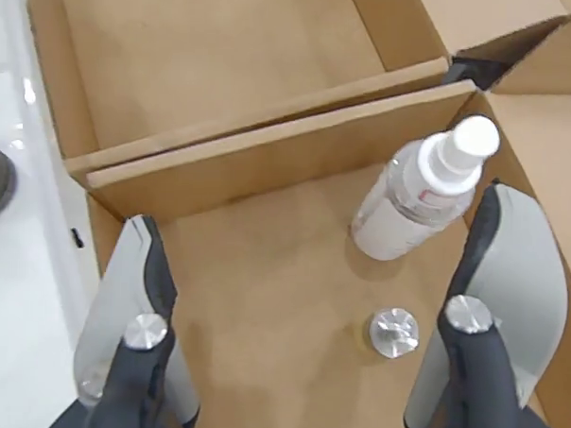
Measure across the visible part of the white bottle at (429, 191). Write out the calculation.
Actual span ≈ 3.8 cm
Edges: (401, 149), (450, 222)
Span in the image = √((450 - 401)² + (222 - 149)²) = 88 px
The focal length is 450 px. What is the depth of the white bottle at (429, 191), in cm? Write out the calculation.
Depth = focal length · actual span / span in the image = 450 · 3.8 / 88 = 19.4 cm
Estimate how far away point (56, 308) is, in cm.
25.9
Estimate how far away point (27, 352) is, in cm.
25.1
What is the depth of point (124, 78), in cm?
30.1
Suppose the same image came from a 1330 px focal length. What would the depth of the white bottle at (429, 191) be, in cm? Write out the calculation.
Depth = focal length · actual span / span in the image = 1330 · 3.8 / 88 = 57.4 cm
